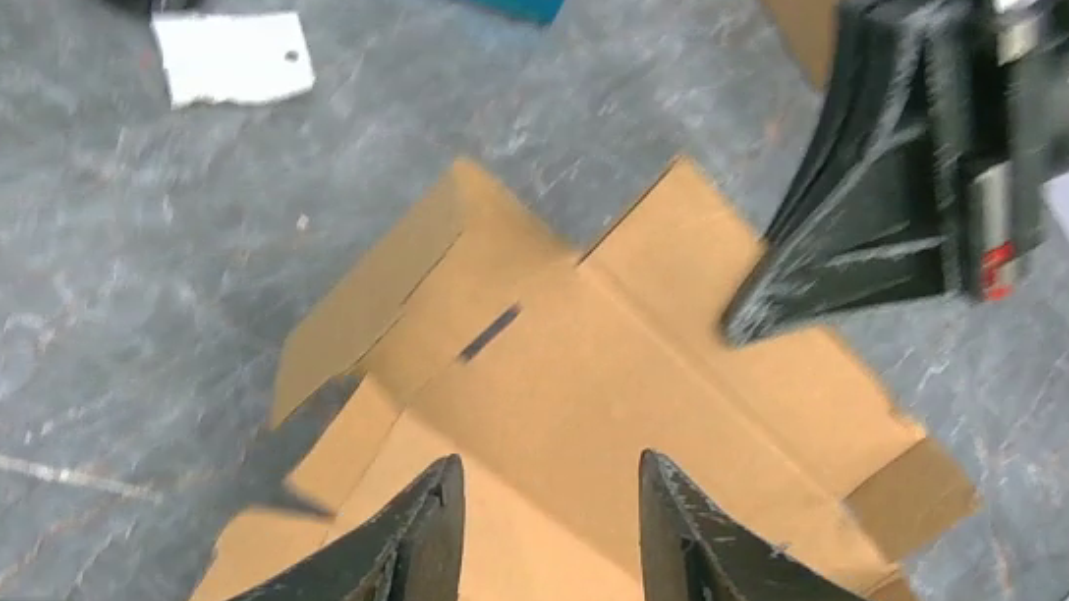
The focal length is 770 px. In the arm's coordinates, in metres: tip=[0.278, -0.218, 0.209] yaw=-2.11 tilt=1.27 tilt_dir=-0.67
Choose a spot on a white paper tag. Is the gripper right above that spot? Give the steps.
White paper tag: pixel (223, 59)
Spot straight below the gripper: (364, 589)
Error right in the picture ≈ -0.091 m
Error up in the picture ≈ 0.244 m
Picture right, in the arm's axes = (cos(yaw), sin(yaw)) = (cos(-2.11), sin(-2.11)) = (-0.513, -0.858)
Picture up, in the arm's axes = (-sin(yaw), cos(yaw)) = (0.858, -0.513)
Move = error right · picture right + error up · picture up = -0.091 · (-0.513, -0.858) + 0.244 · (0.858, -0.513) = (0.256, -0.047) m
Target = tip + move = (0.278, -0.218) + (0.256, -0.047) = (0.534, -0.265) m
Distance to move = √(0.256² + (-0.047)²) = 0.260 m
Lined up (within 0.02 m)? 0.260 ≥ 0.02, so no
